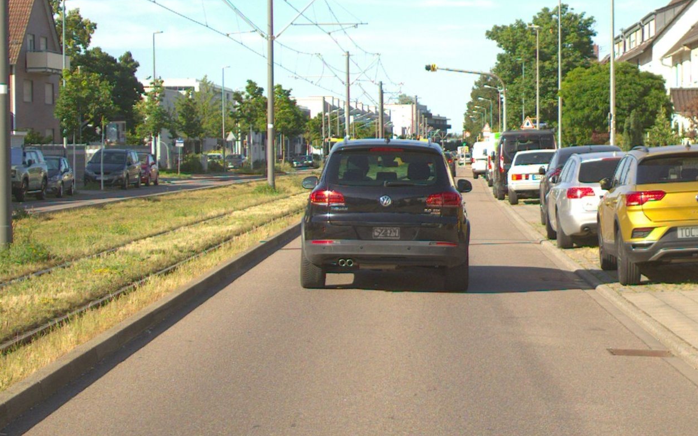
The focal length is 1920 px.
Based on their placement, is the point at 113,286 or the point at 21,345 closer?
the point at 21,345

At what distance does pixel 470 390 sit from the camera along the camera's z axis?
1242cm

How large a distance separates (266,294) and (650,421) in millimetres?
9288

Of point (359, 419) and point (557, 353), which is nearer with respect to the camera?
point (359, 419)

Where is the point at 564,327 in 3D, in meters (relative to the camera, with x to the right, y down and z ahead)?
(1.90, 0.96, 16.90)

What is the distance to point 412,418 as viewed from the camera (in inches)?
435

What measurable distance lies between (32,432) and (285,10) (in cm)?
5640

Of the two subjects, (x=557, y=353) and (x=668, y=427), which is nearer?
(x=668, y=427)

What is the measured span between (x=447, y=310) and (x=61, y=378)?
7.25m

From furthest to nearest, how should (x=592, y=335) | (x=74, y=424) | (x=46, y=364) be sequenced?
(x=592, y=335) > (x=46, y=364) > (x=74, y=424)

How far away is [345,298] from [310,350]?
194 inches

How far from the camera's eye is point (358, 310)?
60.0ft

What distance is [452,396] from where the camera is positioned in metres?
12.0

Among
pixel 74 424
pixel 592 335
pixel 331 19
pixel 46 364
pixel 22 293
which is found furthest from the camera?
pixel 331 19

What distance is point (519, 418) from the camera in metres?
11.1

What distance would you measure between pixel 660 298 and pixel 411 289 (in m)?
2.90

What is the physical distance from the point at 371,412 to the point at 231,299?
8.01 metres

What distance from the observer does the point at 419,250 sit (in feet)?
65.5

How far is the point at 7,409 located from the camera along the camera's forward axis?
10.4 m

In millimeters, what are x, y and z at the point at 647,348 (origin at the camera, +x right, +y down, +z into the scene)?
(2379, 1038, 15258)

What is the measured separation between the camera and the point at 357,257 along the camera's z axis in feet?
65.7

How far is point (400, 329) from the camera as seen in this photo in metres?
16.5

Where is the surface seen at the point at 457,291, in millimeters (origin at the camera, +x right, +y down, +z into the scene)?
(1178, 793, 20844)
